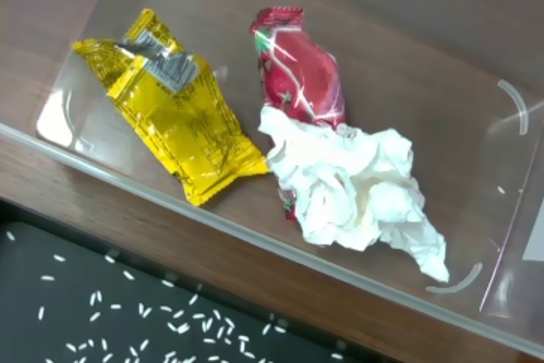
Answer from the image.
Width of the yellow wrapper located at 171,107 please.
5.3 cm.
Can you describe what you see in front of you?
A yellow wrapper, a red wrapper and a crumpled white tissue lie in a clear plastic container on a wood-look surface, beside a dark area scattered with small white pieces.
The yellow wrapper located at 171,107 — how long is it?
9.2 cm.
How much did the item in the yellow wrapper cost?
I can't tell the price from the photo.
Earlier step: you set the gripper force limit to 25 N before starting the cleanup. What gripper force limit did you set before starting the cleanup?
25 N
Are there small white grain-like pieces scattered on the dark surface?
Yes, many small white pieces are scattered on it.
